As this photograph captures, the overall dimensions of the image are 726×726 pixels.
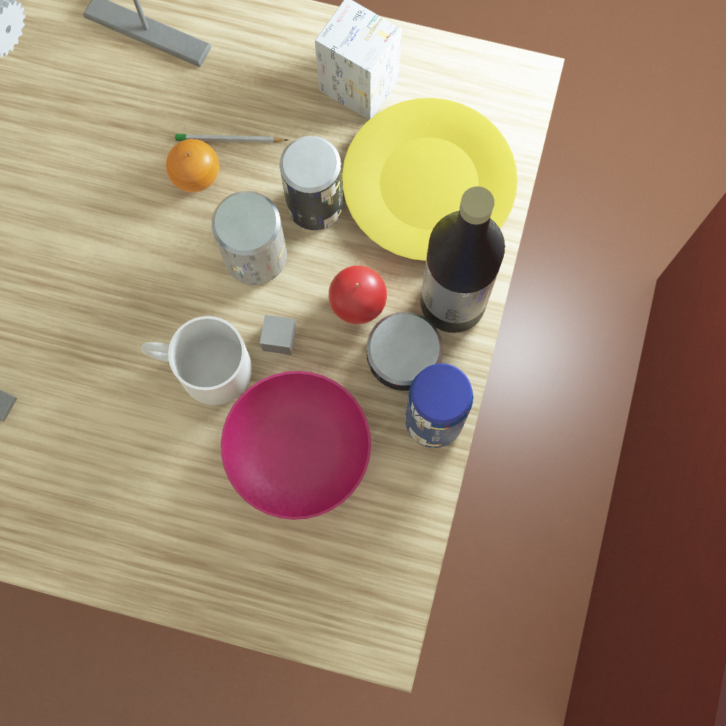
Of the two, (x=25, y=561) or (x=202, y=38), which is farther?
(x=202, y=38)

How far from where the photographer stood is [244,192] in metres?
1.219

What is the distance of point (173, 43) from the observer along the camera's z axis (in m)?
1.371

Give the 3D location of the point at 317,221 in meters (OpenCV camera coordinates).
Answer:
(-0.052, -0.162, 1.292)

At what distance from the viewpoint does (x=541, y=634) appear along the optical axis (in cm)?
186.9

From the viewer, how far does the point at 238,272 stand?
1.270 meters

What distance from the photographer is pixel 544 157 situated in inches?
81.66

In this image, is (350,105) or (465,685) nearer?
(350,105)

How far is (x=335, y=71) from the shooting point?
4.241 ft

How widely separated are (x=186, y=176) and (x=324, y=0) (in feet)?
3.268

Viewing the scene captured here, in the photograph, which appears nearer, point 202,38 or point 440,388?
point 440,388

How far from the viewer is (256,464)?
1252 millimetres

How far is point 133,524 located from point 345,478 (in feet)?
0.786

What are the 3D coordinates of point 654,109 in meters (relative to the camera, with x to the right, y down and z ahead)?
(0.540, -0.470, 2.097)

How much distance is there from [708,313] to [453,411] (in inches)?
22.75

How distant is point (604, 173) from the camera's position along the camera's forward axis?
2.066m

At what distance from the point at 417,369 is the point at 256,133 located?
356mm
